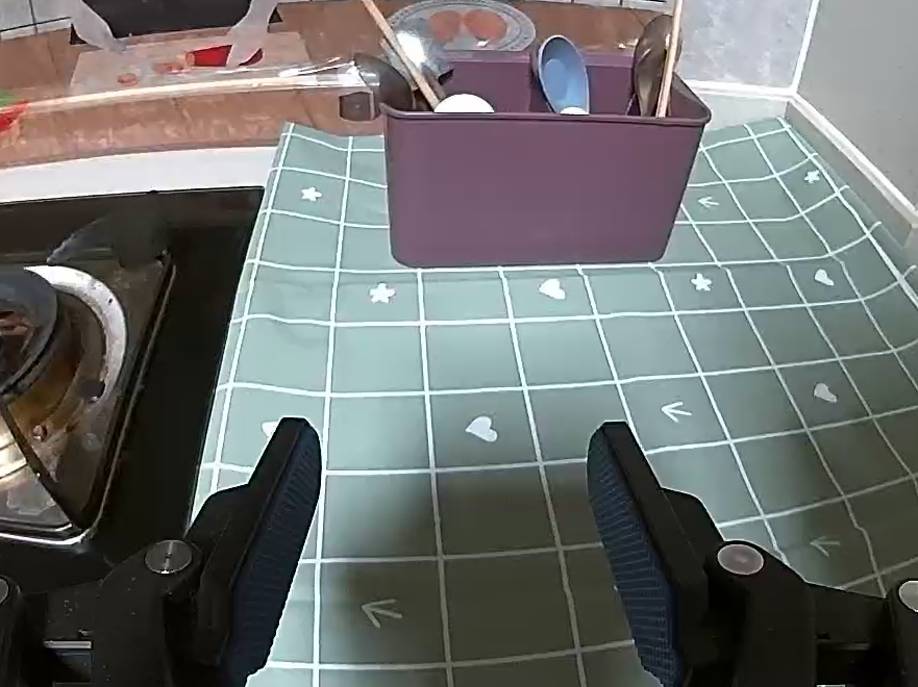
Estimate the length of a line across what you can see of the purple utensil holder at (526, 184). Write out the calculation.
Actual span ≈ 18.1 cm
Edge pixels: (385, 162), (694, 156)
Apparent span = √((694 - 385)² + (162 - 156)²) = 309 px
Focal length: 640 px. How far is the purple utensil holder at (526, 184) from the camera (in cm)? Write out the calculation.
Depth = focal length · actual span / apparent span = 640 · 18.1 / 309 = 37.5 cm
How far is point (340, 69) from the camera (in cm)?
49.0
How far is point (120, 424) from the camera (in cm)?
27.9
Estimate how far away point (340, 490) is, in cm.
27.1
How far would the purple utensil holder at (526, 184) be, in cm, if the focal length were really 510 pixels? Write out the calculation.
Depth = focal length · actual span / apparent span = 510 · 18.1 / 309 = 29.9 cm
